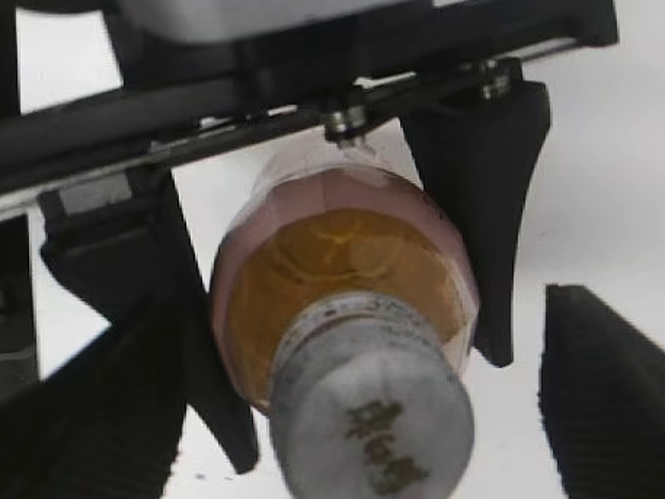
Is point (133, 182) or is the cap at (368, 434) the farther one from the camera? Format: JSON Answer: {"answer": "point (133, 182)"}
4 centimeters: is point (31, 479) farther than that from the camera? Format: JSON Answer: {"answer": true}
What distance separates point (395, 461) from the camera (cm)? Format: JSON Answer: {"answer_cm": 10.3}
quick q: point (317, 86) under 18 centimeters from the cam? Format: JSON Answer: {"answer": true}
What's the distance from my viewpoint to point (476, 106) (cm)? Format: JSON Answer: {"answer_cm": 14.7}
